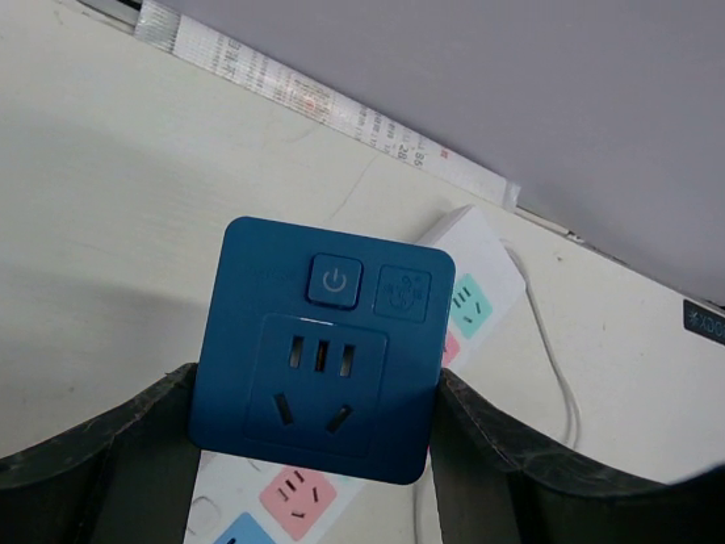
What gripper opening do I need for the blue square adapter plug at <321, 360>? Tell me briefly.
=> Looks like 5.8 cm.
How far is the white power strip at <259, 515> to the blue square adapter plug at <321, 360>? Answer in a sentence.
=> That's roughly 16.1 cm.
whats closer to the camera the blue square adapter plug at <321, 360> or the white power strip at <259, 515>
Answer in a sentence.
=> The blue square adapter plug sits closer.
